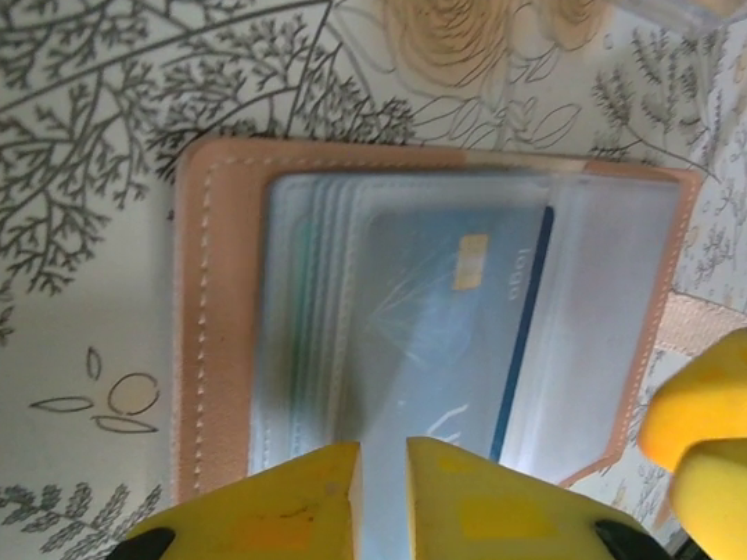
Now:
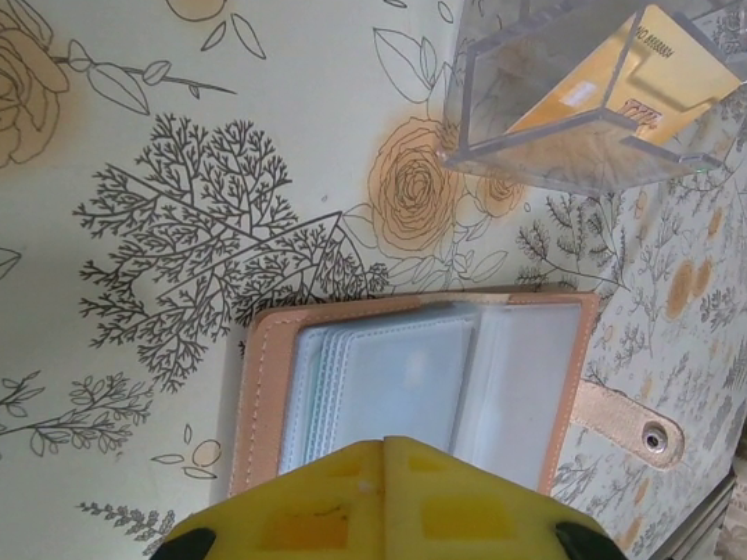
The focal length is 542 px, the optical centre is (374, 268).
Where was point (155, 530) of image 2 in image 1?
[59, 513]
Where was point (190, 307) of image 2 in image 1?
[63, 140]
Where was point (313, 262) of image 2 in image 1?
[290, 84]
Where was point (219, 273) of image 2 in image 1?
[114, 83]
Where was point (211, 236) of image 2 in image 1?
[86, 5]
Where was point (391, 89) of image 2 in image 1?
out of view
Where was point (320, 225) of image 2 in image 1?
[297, 17]
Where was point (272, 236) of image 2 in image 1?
[210, 24]
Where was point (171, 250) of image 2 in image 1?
[1, 21]
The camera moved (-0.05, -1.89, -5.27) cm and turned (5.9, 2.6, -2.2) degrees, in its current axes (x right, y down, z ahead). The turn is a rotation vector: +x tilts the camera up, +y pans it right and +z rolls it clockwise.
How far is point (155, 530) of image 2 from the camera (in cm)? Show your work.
In image 1: (59, 513)
Lens distortion: small
Corrected for the turn = (59, 513) rotated by (-5.9, -2.6, 2.2) degrees = (-5, 578)
Disparity in x = -5 - 155 = -160 px
Pixels from centre = -5 - 374 = -379 px
Depth = (focal length · move right - pixels from centre · move ahead) / disparity = (542 · (-0.05) - (-379) · (-5.27)) / (-160) = (-27.1 - 1997.33) / (-160) = -2024.43 / (-160) = 12.7 cm
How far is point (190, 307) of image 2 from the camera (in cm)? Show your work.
In image 1: (63, 140)
Lens distortion: small
Corrected for the turn = (63, 140) rotated by (-5.9, -2.6, 2.2) degrees = (40, 183)
Disparity in x = 40 - 190 = -150 px
Pixels from centre = 40 - 374 = -334 px
Depth = (focal length · move right - pixels from centre · move ahead) / disparity = (542 · (-0.05) - (-334) · (-5.27)) / (-150) = (-27.1 - 1760.18) / (-150) = -1787.28 / (-150) = 11.9 cm
